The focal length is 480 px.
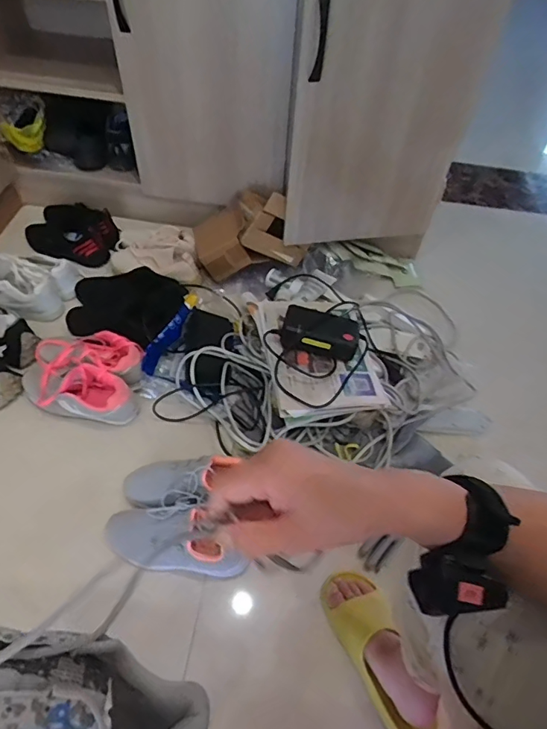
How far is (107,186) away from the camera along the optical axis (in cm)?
134.5

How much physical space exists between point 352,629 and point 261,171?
1.02 m

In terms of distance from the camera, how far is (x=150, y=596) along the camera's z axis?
0.78m

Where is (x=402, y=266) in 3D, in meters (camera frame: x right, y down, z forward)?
(0.361, -0.274, 1.338)

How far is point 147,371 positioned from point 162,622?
492 mm

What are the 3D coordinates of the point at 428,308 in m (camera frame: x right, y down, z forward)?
(0.417, -0.150, 1.292)

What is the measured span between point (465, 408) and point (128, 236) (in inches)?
38.21

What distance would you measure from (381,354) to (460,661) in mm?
740

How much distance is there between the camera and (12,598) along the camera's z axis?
87.8 centimetres

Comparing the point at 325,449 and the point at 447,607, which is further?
the point at 325,449

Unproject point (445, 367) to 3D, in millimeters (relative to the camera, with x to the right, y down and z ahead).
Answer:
(391, 6, 1090)

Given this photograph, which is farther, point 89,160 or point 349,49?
point 89,160

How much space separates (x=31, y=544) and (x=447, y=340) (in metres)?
1.09

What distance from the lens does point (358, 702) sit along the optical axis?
753mm

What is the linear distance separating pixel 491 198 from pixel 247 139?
875 millimetres

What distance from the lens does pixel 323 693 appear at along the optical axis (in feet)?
2.49

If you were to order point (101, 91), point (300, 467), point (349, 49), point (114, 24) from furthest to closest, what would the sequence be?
point (101, 91), point (114, 24), point (349, 49), point (300, 467)

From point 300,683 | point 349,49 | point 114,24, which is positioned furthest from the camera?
point 114,24

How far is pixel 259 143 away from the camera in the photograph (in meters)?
1.14

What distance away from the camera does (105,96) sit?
114.0 cm

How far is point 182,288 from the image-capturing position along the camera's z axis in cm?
111.8

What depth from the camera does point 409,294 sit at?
1290 mm

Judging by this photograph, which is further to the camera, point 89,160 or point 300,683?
point 89,160
